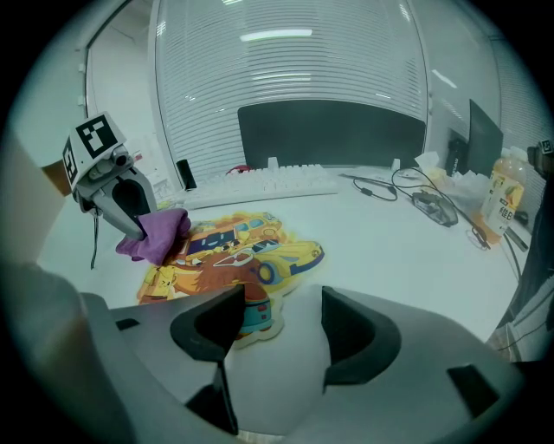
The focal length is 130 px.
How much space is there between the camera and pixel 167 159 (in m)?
0.468

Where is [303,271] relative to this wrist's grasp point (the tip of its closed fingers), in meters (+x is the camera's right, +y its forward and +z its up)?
(0.032, 0.020, 0.003)

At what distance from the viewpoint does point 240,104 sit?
376 millimetres

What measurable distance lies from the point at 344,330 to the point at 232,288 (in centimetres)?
9.1

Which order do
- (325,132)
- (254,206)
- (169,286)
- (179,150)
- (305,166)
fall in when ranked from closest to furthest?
(169,286)
(254,206)
(305,166)
(325,132)
(179,150)

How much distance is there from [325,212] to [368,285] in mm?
137

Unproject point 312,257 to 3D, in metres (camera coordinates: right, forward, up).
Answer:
(0.038, 0.140, -0.039)

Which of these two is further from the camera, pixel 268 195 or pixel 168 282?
pixel 268 195

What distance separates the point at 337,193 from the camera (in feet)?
0.908

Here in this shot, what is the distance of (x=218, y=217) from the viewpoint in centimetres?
24.0

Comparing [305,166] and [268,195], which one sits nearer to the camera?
[268,195]

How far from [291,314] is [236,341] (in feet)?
0.159

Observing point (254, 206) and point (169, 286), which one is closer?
point (169, 286)

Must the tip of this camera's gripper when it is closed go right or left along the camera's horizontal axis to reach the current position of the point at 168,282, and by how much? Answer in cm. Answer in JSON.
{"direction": "left", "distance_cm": 12.6}

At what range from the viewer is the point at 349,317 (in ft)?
0.205

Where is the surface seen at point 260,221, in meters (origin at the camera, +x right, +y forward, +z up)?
(-0.031, 0.212, 0.002)

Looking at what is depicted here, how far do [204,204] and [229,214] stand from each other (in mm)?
91

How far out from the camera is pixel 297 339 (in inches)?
3.03

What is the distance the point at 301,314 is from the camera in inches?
3.65

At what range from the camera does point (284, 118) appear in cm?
38.2

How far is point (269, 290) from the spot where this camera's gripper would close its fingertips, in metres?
0.012

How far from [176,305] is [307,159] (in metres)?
0.530

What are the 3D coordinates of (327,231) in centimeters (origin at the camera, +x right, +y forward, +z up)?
(6.9, 17.7, -1.2)

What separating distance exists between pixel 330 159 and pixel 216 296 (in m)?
0.540

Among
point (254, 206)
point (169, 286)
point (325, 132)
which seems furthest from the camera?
point (325, 132)

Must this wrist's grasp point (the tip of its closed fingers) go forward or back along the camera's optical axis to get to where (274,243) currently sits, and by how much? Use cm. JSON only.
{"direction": "forward", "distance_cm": 5.9}

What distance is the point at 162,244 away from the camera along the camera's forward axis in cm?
13.5
